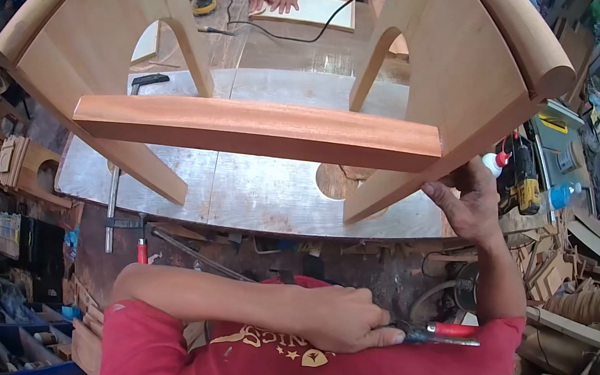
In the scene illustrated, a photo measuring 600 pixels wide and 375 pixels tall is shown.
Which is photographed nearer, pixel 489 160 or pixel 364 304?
pixel 364 304

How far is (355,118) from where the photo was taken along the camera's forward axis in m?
0.219

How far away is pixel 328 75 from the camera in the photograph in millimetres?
739

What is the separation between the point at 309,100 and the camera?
704mm

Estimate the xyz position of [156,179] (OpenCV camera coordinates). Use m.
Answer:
(-0.271, -0.010, 0.430)

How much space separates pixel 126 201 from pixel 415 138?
2.300 feet

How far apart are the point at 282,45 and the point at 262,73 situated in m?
0.157

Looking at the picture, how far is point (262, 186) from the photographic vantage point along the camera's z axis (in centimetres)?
62.6

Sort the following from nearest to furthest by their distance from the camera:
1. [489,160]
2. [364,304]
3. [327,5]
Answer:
[364,304], [489,160], [327,5]

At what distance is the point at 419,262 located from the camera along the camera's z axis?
139.1cm

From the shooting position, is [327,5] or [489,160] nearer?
[489,160]

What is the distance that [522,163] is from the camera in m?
0.479

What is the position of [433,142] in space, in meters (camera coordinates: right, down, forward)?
(0.128, -0.040, 0.219)

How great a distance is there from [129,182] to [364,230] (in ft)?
2.116

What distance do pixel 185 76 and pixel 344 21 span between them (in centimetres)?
61.9

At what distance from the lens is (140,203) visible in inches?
23.47

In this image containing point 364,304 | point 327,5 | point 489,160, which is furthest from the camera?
point 327,5

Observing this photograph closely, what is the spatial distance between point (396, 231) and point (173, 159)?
0.615 metres

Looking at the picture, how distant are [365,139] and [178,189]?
1.547 ft

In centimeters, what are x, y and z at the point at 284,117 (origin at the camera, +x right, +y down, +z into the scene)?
(-1.4, -6.0, 21.4)

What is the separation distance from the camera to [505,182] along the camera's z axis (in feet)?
2.087

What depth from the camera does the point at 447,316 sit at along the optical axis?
1368 mm

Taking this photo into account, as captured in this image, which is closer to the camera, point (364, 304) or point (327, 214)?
point (364, 304)
